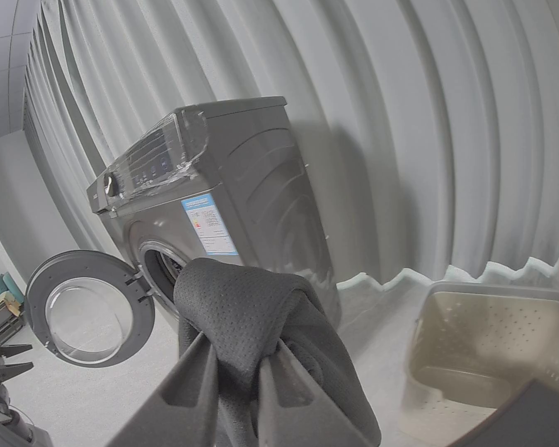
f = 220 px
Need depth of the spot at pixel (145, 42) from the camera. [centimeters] 73.0
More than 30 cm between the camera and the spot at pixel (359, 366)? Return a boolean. true
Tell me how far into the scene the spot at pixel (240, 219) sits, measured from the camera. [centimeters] 34.2
